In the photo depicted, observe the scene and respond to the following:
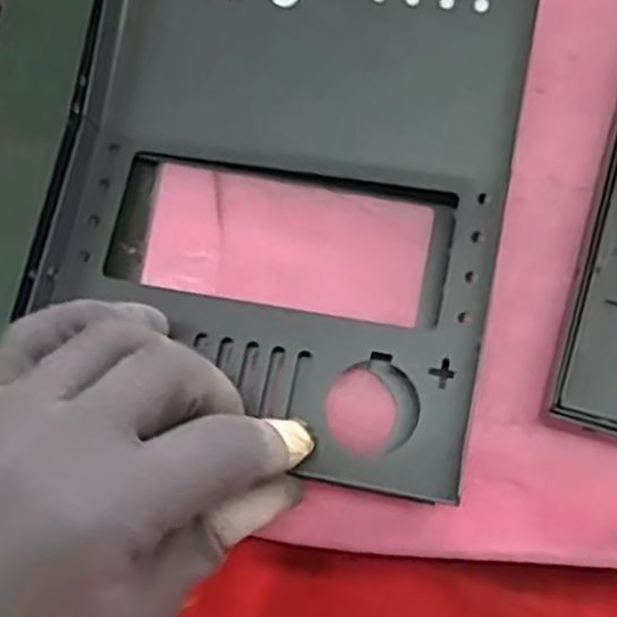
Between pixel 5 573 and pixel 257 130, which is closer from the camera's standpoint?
pixel 5 573

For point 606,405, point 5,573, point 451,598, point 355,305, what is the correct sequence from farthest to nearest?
point 451,598, point 355,305, point 606,405, point 5,573

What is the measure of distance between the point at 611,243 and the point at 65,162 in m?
0.191

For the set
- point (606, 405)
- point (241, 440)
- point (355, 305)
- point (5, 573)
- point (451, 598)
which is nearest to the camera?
point (5, 573)

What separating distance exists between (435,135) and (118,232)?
0.388 ft

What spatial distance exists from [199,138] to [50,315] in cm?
9.4

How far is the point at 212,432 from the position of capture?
0.232 metres

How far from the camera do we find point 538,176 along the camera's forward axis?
30.4 centimetres

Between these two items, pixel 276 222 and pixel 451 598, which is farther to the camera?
pixel 451 598

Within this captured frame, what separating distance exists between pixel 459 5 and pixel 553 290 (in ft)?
0.344

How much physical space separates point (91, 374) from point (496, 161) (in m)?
0.151

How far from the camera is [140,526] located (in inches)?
8.46

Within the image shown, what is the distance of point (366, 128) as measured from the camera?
0.302 m

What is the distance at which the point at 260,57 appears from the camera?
30.9cm

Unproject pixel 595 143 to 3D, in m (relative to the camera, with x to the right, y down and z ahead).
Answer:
(0.103, -0.059, 0.301)

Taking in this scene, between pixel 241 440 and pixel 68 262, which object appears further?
pixel 68 262

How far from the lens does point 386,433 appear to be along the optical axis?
28.6cm

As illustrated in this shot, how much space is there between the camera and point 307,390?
11.07 inches

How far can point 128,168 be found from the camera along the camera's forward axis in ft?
1.028

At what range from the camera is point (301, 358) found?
28.5cm

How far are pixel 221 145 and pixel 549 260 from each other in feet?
0.410

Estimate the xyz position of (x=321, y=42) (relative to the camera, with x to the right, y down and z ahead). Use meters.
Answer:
(0.005, -0.096, 0.305)

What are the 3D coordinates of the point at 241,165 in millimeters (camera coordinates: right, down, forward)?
(-25, -52, 312)
